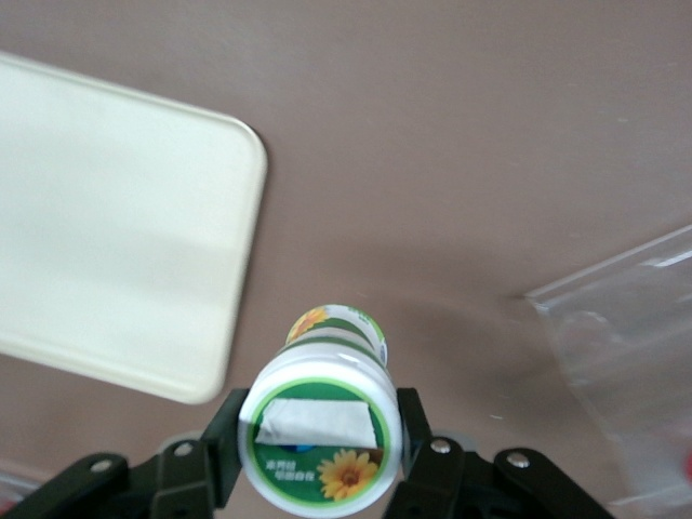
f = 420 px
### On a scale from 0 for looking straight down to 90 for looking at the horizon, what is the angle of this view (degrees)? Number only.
14

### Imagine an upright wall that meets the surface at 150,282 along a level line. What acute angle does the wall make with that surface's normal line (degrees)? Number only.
0

